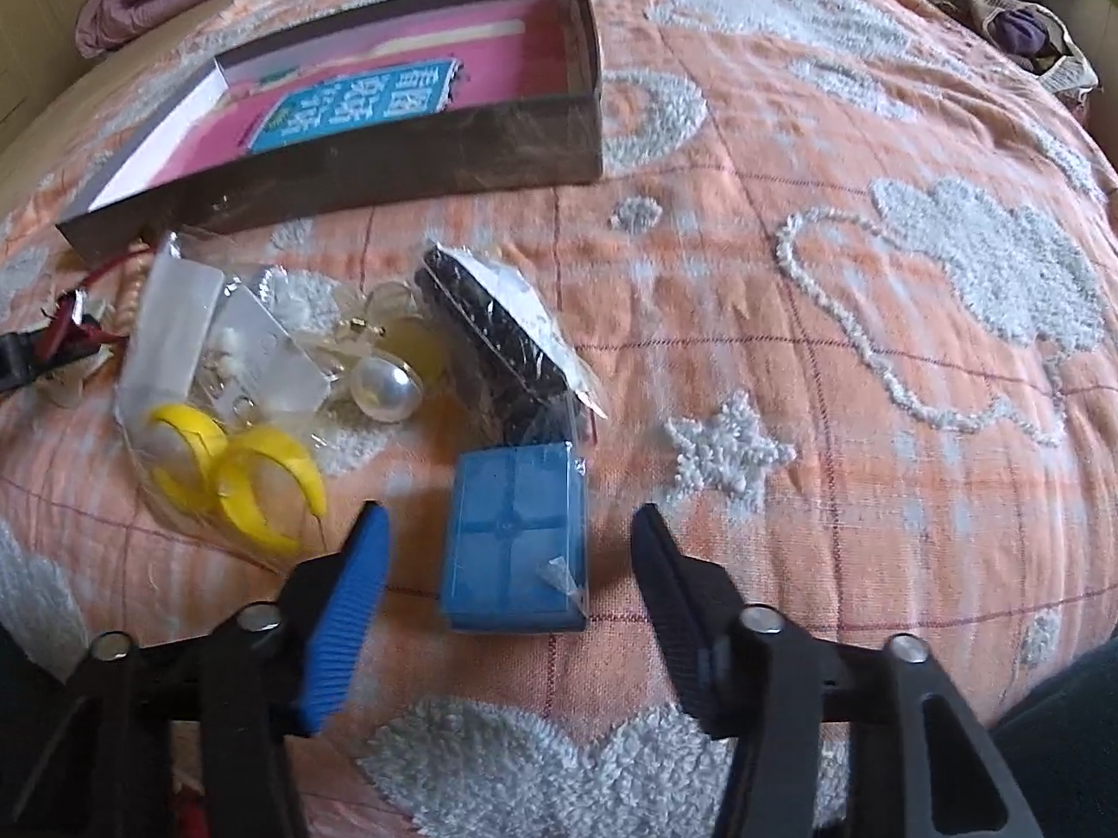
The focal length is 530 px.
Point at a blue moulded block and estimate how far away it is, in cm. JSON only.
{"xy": [516, 526], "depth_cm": 11.4}
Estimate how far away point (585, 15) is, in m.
0.243
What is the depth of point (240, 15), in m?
0.588
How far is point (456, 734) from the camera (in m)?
0.116
